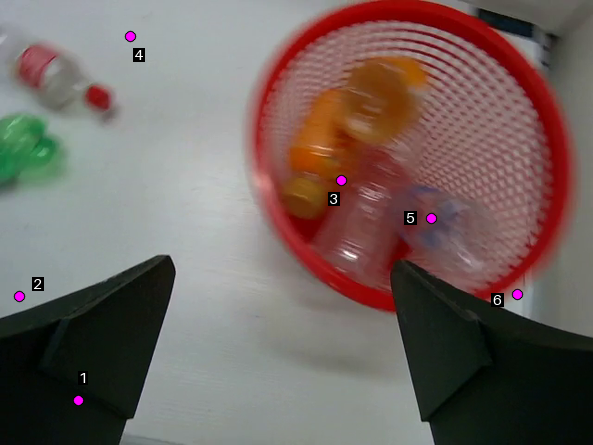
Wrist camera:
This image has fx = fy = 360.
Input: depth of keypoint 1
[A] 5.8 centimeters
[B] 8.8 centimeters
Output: B
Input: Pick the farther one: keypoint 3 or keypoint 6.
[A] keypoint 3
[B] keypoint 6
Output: B
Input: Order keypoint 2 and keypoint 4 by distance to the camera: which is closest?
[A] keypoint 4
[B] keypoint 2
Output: B
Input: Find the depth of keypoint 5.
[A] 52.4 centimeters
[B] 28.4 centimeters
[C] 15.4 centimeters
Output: B
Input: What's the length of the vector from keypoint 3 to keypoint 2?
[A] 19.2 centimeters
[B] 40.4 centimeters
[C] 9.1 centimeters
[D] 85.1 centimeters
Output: B
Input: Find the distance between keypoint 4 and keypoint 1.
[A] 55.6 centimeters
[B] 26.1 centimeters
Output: A
